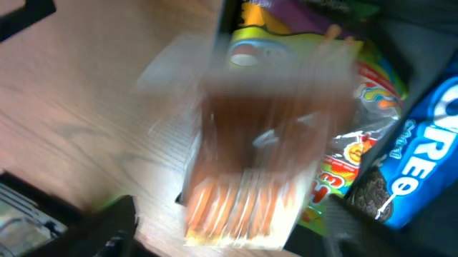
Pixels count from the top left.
<question>Is the Oreo packet at 412,172 positioned less than 20 centimeters from the arm's fingertips?
Options: Yes | No</question>
<answer>Yes</answer>
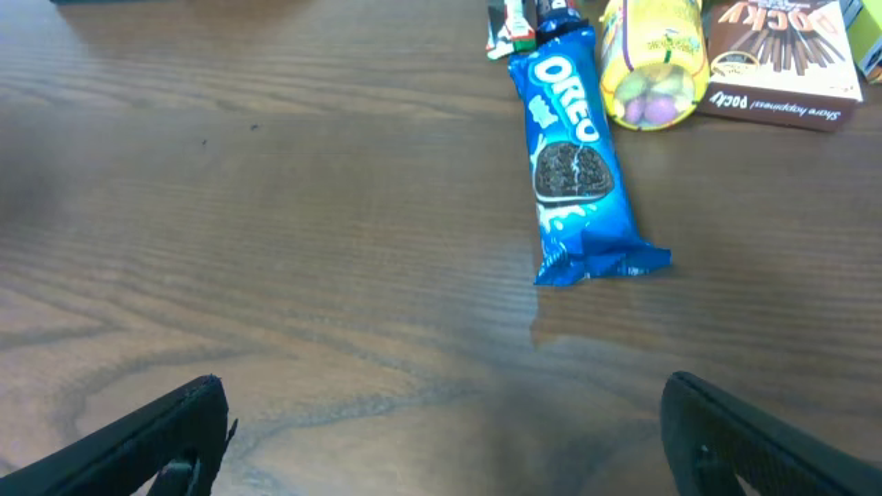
<question>Is the blue Oreo pack at 596,247 positioned less than 9.9 centimeters from the arm's fingertips?
Options: No | Yes</question>
<answer>No</answer>
